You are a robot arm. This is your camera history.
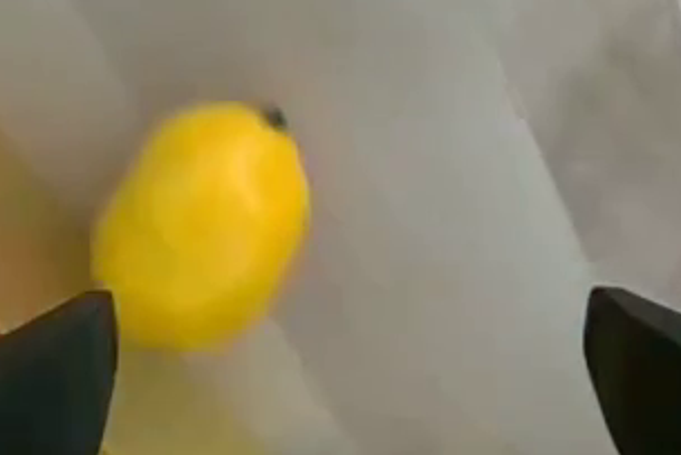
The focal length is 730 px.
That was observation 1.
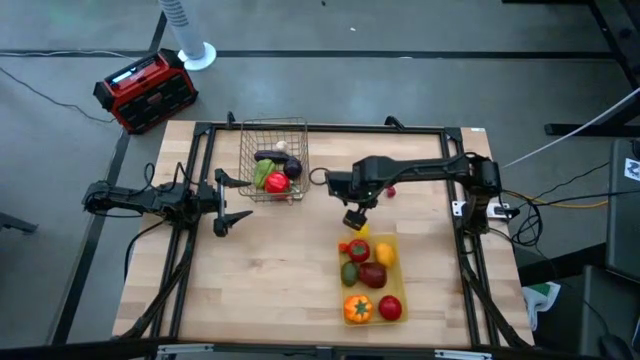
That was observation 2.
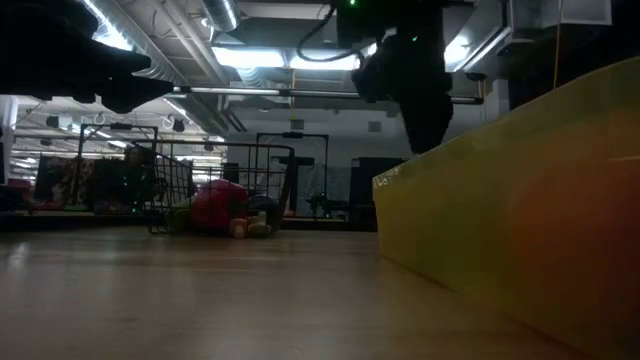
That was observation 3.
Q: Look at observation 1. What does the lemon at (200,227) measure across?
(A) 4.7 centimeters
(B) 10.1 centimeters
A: (A) 4.7 centimeters
